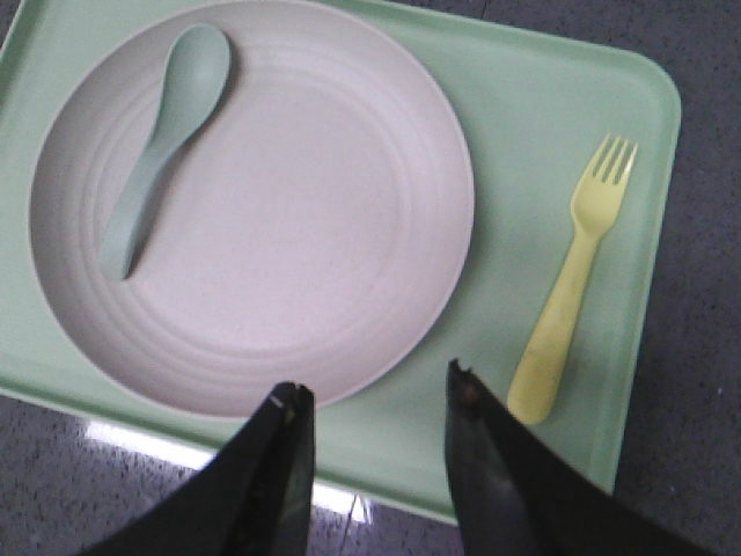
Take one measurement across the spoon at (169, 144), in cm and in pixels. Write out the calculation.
Actual span ≈ 14.5 cm
Edge pixels: (121, 279), (212, 25)
Apparent span = √((212 − 121)² + (279 − 25)²) = 270 px
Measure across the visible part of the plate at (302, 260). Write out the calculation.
Actual span ≈ 22.3 cm
Edge pixels: (32, 242), (471, 172)
Apparent span = √((471 − 32)² + (242 − 172)²) = 445 px
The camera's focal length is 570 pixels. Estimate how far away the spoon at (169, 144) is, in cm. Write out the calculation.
Depth = focal length × actual span / apparent span = 570 × 14.5 / 270 = 30.6 cm
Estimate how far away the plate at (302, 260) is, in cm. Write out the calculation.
Depth = focal length × actual span / apparent span = 570 × 22.3 / 445 = 28.6 cm
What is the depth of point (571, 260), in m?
0.30
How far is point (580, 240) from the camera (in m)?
0.30
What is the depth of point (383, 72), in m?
0.32
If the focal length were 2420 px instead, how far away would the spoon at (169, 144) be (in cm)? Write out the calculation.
Depth = focal length × actual span / apparent span = 2420 × 14.5 / 270 = 130.0 cm
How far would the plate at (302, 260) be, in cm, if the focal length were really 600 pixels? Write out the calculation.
Depth = focal length × actual span / apparent span = 600 × 22.3 / 445 = 30.1 cm
